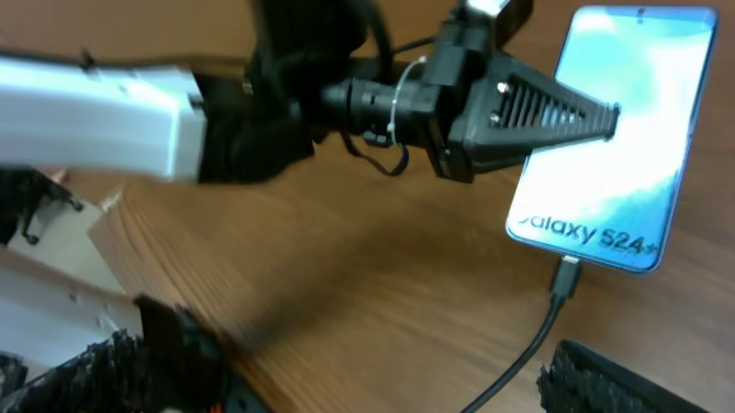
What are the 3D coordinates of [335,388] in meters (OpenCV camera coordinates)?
(-0.034, 0.190, 0.430)

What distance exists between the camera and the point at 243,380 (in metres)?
0.472

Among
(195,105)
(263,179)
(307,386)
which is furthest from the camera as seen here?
(307,386)

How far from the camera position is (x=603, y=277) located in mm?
381

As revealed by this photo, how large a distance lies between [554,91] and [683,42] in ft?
0.231

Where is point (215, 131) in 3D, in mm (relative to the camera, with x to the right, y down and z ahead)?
(-95, -47, 256)

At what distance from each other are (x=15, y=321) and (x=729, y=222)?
56.4cm

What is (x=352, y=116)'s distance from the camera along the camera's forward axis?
0.274m

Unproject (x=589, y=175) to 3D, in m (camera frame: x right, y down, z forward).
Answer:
(0.120, -0.017, 0.228)

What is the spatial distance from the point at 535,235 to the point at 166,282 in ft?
1.929

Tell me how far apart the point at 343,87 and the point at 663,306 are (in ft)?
1.040

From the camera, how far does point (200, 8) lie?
849mm

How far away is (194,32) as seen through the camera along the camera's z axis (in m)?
0.855

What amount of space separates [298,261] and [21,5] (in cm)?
63.5

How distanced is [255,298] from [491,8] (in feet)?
1.431

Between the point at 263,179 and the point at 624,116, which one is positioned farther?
the point at 263,179

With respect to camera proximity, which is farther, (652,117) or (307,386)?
(307,386)

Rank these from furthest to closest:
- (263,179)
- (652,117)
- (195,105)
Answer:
(263,179) > (195,105) > (652,117)

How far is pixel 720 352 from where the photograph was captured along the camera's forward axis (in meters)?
0.320

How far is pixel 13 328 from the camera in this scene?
27.2cm

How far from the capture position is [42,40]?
685mm

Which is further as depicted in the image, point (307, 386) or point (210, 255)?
point (210, 255)

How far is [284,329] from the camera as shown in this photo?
497mm
